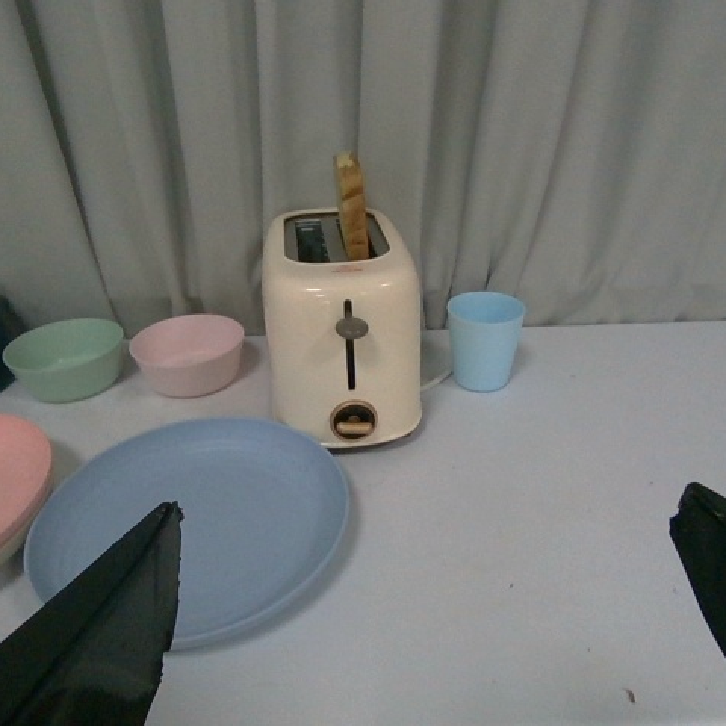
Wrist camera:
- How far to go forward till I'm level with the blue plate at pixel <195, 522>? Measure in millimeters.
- 265 mm
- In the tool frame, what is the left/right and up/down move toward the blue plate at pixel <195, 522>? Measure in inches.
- left by 5.1 in; down by 10.4 in
